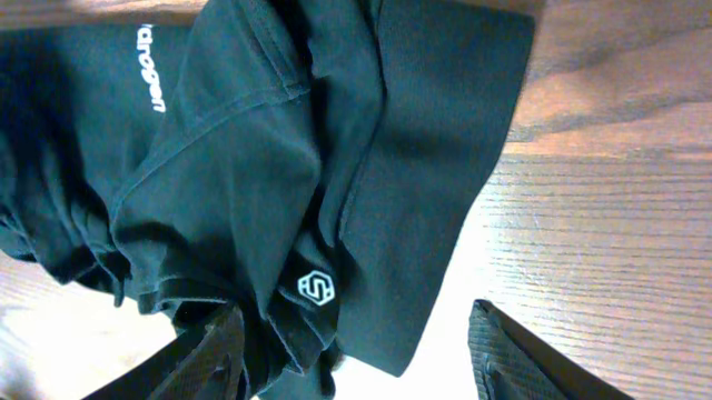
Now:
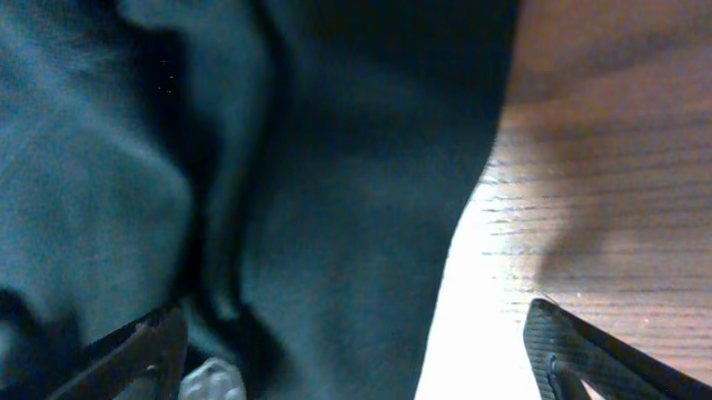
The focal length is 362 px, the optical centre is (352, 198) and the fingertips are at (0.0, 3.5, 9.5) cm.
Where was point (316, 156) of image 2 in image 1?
[397, 157]
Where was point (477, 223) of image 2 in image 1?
[482, 207]
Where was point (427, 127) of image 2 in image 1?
[460, 146]
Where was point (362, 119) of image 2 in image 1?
[424, 139]
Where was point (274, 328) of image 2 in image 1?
[353, 256]
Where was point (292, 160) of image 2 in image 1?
[382, 158]
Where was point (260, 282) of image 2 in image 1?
[352, 227]
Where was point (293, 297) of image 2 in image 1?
[370, 237]
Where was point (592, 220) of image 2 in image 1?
[547, 210]
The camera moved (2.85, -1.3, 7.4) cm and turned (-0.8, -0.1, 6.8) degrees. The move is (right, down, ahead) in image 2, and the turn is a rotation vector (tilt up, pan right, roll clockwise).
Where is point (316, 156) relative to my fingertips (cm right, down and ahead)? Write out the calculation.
Same point in image 1: (397, 157)
Lens distortion: small
With the camera's turn undone = (397, 157) rotated by (0.8, 0.1, -6.8) degrees = (392, 147)
Disparity in x = 392 − 316 = 76 px
Pixels from centre = 392 − 352 = 40 px
Depth = (focal length × move right − pixels from centre × move ahead) / disparity = (362 × 2.85 − 40 × 7.4) / 76 = (1031.7 − 296) / 76 = 735.7 / 76 = 9.7 cm
Right of the camera = (x − centre x) × depth / focal length = (316 − 352) × 9.7 / 362 = -1.0 cm
Down from the camera = (y − centre y) × depth / focal length = (156 − 198) × 9.7 / 362 = -1.1 cm
From the fingertips = (right, down, depth) − fingertips = (-1.0, -1.1, 9.7) − (0.0, 3.5, 9.5) = (-1.0, -4.6, 0.2) cm
Would the fingertips close on that exact spot? no
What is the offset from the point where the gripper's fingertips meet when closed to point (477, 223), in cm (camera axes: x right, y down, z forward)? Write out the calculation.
Same point in image 1: (482, 207)
Lens distortion: small
With the camera's turn undone = (482, 207) rotated by (0.8, 0.1, -6.8) degrees = (483, 186)
Disparity in y = 186 − 223 = -37 px
Pixels from centre = 186 − 198 = -12 px
Depth = (focal length × move down − pixels from centre × move ahead) / disparity = (362 × (-1.3) − (-12) × 7.4) / (-37) = (-470.6 − (-88.8)) / (-37) = -381.8 / (-37) = 10.3 cm
Right of the camera = (x − centre x) × depth / focal length = (477 − 352) × 10.3 / 362 = 3.6 cm
Down from the camera = (y − centre y) × depth / focal length = (223 − 198) × 10.3 / 362 = 0.7 cm
From the fingertips = (right, down, depth) − fingertips = (3.6, 0.7, 10.3) − (0.0, 3.5, 9.5) = (3.6, -2.8, 0.8) cm
Would the fingertips close on that exact spot? no
